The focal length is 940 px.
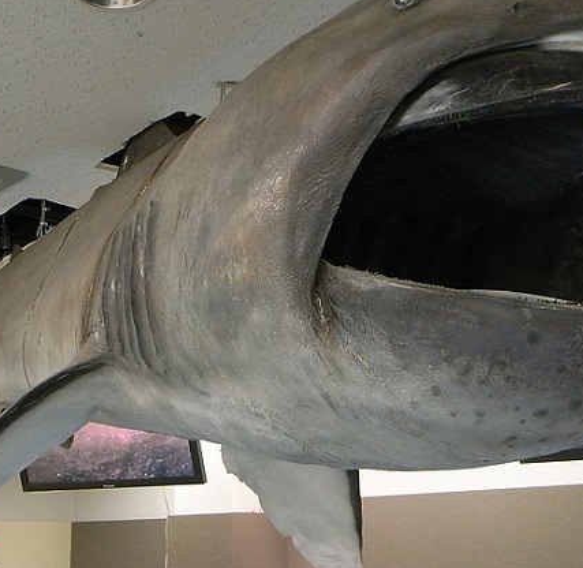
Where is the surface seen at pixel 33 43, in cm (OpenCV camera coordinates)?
(-57, -53, 206)

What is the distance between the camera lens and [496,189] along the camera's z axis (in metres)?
1.12

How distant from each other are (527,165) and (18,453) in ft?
3.07

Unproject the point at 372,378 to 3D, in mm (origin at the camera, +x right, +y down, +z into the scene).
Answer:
(76, 90, 904)

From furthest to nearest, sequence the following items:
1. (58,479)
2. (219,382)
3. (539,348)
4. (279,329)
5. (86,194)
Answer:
(58,479)
(86,194)
(219,382)
(279,329)
(539,348)

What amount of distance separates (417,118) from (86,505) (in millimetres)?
9624

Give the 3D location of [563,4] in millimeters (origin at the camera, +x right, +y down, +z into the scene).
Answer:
(257, -264, 891)

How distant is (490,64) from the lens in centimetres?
90

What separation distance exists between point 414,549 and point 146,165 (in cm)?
469

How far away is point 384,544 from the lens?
238 inches

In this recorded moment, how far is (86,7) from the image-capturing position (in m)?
1.91

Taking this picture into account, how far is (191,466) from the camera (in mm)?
5386

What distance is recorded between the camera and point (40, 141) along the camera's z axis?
2.55 meters

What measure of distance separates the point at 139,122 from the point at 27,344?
2.41ft

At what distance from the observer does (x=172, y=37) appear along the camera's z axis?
2035 mm

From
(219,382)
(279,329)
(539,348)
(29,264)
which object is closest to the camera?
(539,348)

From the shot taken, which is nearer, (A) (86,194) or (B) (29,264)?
(B) (29,264)

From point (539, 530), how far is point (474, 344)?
494cm

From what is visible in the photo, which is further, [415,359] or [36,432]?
[36,432]

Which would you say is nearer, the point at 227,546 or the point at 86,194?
the point at 86,194

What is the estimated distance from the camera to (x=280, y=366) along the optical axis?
1006 millimetres

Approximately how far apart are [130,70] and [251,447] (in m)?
1.19

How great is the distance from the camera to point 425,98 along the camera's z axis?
925mm
